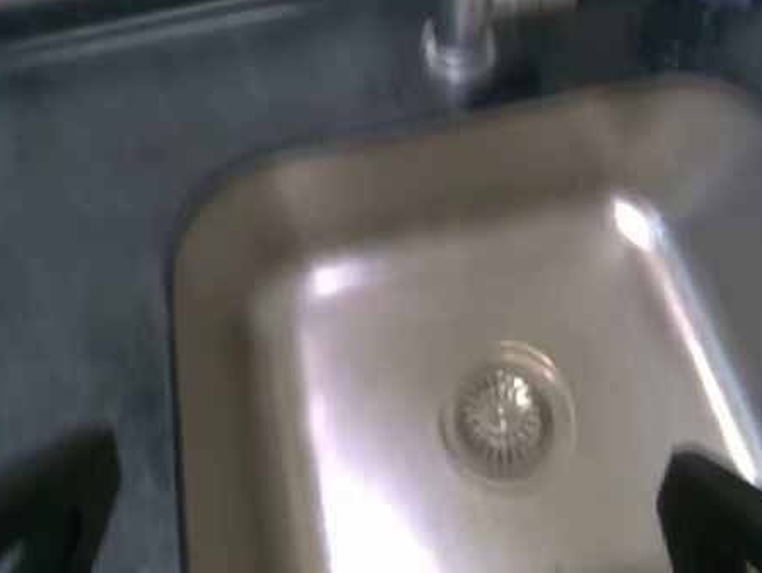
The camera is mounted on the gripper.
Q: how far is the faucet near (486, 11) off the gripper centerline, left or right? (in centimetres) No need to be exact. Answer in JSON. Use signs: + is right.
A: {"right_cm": 3}
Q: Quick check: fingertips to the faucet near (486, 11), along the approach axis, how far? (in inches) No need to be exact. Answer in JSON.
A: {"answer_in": 11}
